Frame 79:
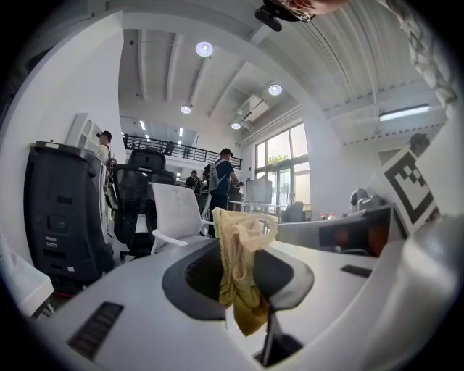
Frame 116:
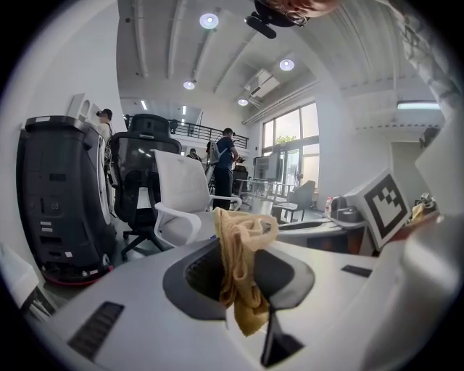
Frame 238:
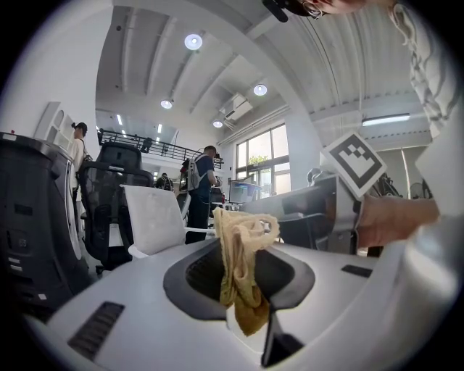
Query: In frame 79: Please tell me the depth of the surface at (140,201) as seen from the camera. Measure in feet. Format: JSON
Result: {"result_ft": 2.3}
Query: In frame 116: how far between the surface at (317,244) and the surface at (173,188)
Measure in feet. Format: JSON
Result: {"result_ft": 2.3}
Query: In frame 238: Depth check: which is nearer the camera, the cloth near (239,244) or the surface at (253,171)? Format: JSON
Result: {"result": "cloth near (239,244)"}
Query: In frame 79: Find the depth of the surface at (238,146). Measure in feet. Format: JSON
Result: {"result_ft": 23.2}
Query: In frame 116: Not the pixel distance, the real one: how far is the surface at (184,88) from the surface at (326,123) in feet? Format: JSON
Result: {"result_ft": 21.8}
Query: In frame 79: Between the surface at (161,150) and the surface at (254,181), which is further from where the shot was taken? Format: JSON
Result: {"result": "surface at (161,150)"}
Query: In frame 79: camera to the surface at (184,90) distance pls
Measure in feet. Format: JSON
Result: {"result_ft": 13.8}
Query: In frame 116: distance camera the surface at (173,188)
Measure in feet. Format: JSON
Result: {"result_ft": 2.0}
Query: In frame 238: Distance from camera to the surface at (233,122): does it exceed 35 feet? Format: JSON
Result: {"result": false}
